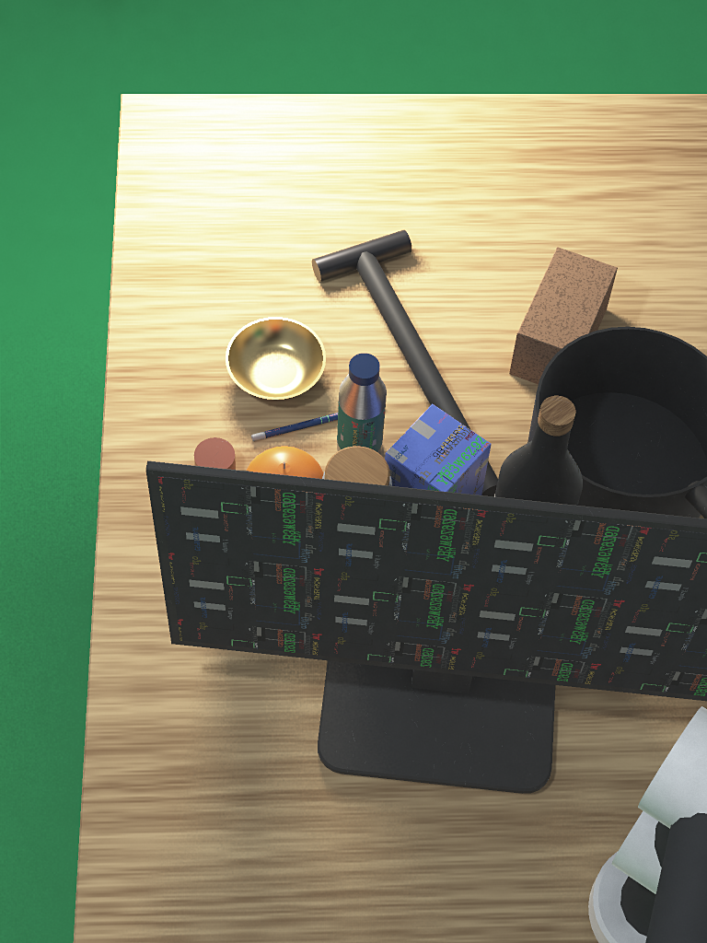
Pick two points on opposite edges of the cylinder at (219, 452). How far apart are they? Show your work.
Physical size ≈ 3.9 cm
Opposite edges: (195, 450), (234, 454)
Size in the image = √((234 - 195)² + (454 - 450)²) = 39 px
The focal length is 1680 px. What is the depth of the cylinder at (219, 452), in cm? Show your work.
Depth = focal length · physical size / size in the image = 1680 · 3.9 / 39 = 168.0 cm
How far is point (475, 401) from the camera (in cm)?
178.2
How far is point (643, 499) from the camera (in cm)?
159.7
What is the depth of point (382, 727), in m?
1.58
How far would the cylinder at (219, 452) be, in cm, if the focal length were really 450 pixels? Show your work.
Depth = focal length · physical size / size in the image = 450 · 3.9 / 39 = 45.0 cm
